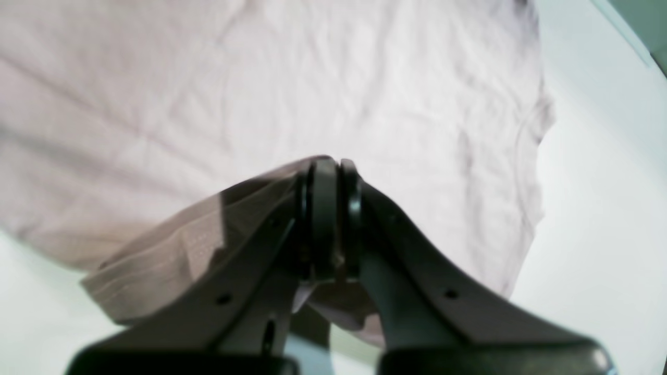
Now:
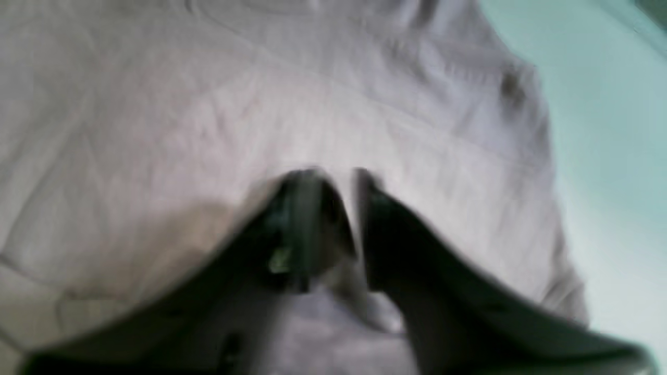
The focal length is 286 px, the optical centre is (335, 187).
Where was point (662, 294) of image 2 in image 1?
[587, 139]
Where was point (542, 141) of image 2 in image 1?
[535, 36]
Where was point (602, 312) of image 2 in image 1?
[558, 137]
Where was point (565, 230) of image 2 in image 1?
[543, 88]
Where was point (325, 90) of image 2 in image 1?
out of view
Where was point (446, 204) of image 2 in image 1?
[485, 52]
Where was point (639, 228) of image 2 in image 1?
[579, 102]
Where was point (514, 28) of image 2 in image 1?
out of view
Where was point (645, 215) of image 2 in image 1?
[584, 97]
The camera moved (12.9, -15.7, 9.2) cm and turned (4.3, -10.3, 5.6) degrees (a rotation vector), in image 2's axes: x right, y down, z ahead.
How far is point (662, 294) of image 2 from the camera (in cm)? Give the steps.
In image 1: (587, 139)
Lens distortion: too large to triangulate
Depth by eye ~ 22.0 cm
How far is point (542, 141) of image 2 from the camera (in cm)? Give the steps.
In image 1: (535, 36)
Lens distortion: small
Without the rotation = (535, 36) rotated by (-4.3, 10.3, -5.6) degrees = (594, 19)
Parallax in y = 19 - 141 = -122 px
Pixels from centre = 19 - 187 = -168 px
Depth = (focal length * move down - pixels from centre * move ahead) / parallax = (286 * (-15.7) - (-168) * 9.2) / (-122) = (-4490.2 - (-1545.6)) / (-122) = -2944.6 / (-122) = 24.1 cm
